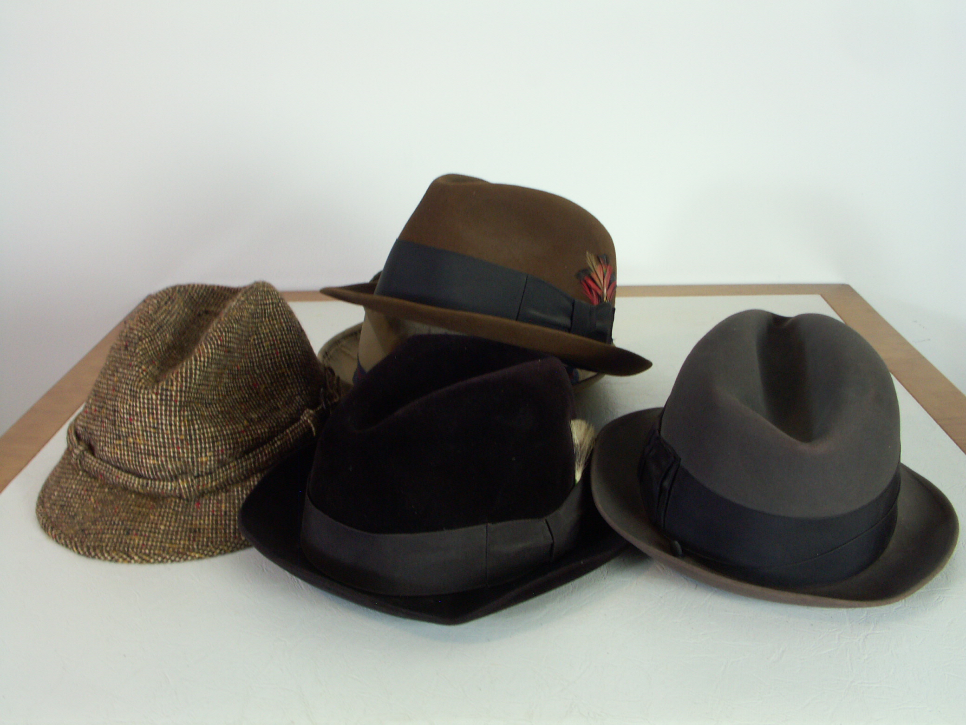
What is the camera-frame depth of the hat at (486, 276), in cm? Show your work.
Edges: (322, 290), (615, 294)
Real span across the line of sight ~ 24.6 cm
Apparent span = sqrt((615 - 322)**2 + (294 - 290)**2) = 293 px
Focal length ~ 980 px
Depth = focal length * real span / apparent span = 980 * 24.6 / 293 = 82.3 cm
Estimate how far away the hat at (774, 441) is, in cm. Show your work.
Edges: (593, 497), (947, 500)
Real span across the line of sight ~ 25.2 cm
Apparent span = sqrt((947 - 593)**2 + (500 - 497)**2) = 354 px
Depth = focal length * real span / apparent span = 980 * 25.2 / 354 = 69.8 cm
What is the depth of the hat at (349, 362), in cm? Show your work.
Edges: (332, 370), (591, 371)
Real span across the line of sight ~ 24.8 cm
Apparent span = sqrt((591 - 332)**2 + (371 - 370)**2) = 259 px
Depth = focal length * real span / apparent span = 980 * 24.8 / 259 = 93.8 cm
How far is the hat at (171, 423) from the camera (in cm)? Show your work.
Edges: (269, 283), (122, 562)
Real span across the line of sight ~ 24.6 cm
Apparent span = sqrt((269 - 122)**2 + (562 - 283)**2) = 315 px
Depth = focal length * real span / apparent span = 980 * 24.6 / 315 = 76.5 cm
